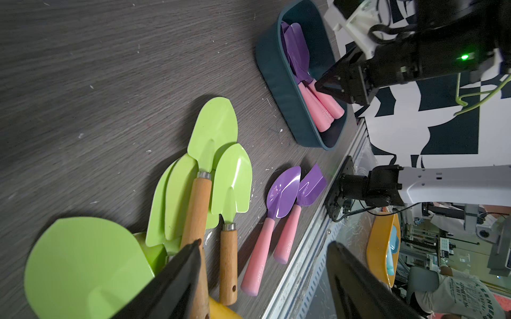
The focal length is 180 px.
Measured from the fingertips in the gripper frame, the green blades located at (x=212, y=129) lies 2 in to the left, 0 in up and 6 in forward.
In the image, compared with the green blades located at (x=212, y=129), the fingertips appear lower.
